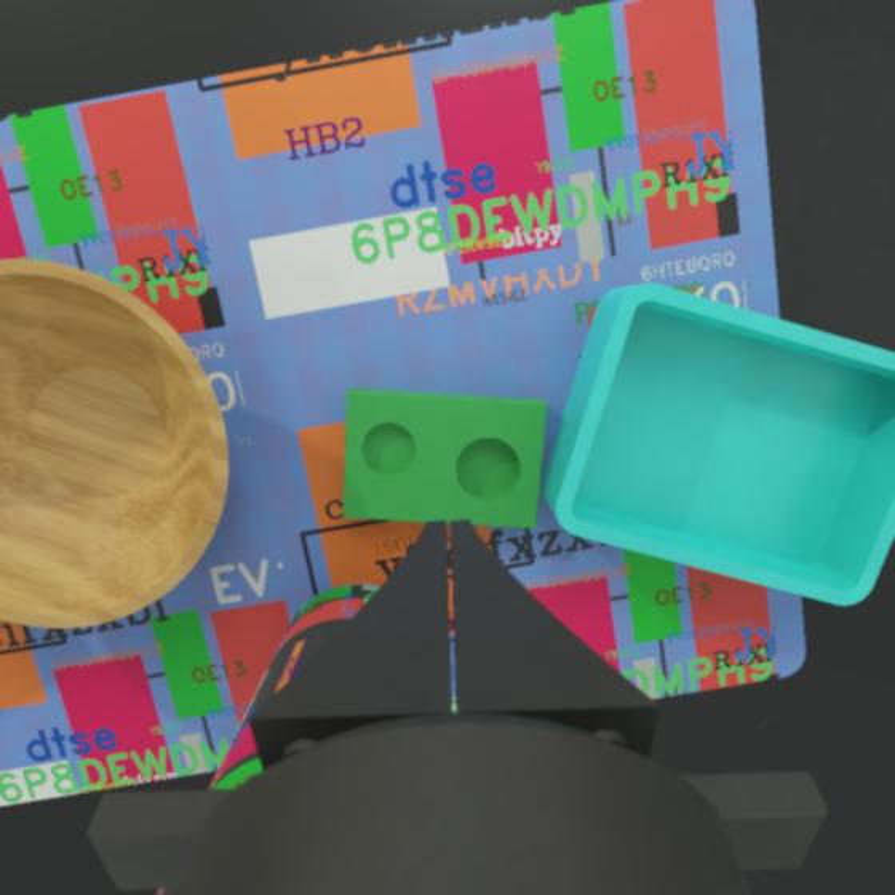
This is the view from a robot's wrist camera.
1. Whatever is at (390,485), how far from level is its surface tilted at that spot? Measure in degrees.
1°
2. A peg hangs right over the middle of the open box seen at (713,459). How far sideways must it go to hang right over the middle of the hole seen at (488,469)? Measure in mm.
77 mm
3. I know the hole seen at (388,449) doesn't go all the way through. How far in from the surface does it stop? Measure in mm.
4 mm
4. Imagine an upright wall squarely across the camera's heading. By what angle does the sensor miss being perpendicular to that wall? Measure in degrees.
11°
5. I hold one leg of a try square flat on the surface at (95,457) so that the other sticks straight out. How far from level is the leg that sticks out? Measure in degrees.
90°
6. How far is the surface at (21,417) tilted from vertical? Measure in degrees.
48°
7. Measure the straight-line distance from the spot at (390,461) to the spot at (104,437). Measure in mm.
93 mm
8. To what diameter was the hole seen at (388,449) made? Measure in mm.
17 mm
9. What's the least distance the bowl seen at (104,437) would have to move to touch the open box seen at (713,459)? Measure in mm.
95 mm
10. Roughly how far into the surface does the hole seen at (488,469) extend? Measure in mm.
6 mm
